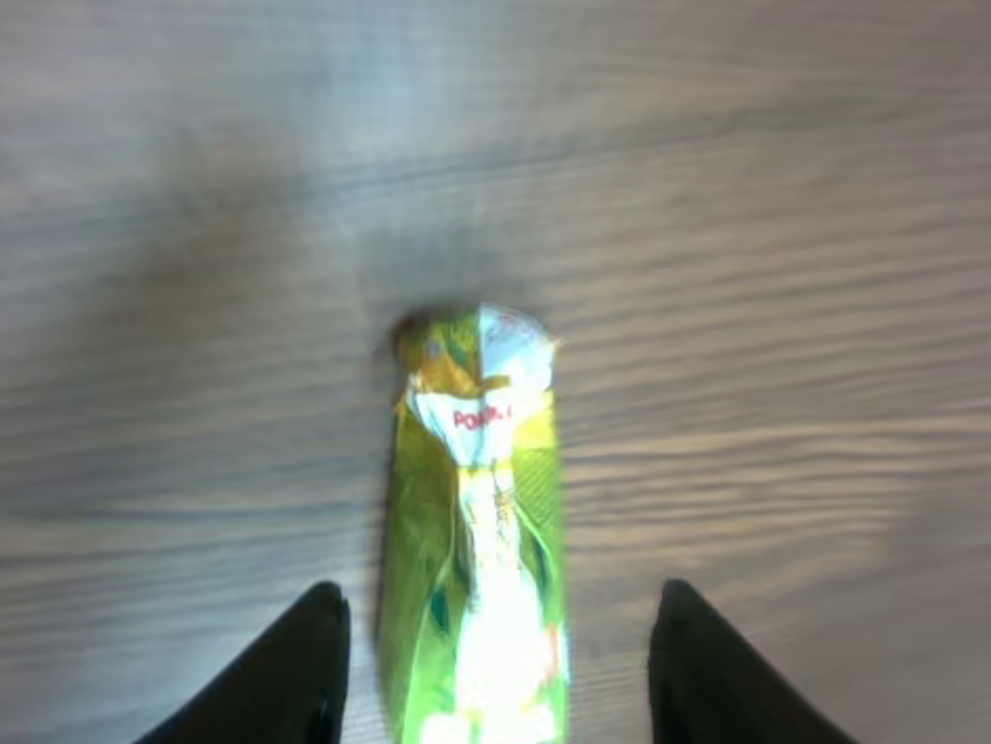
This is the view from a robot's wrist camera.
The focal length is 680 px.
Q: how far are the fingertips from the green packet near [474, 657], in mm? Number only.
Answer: 98
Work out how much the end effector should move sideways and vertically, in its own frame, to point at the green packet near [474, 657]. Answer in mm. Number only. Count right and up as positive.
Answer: (-3, -77)
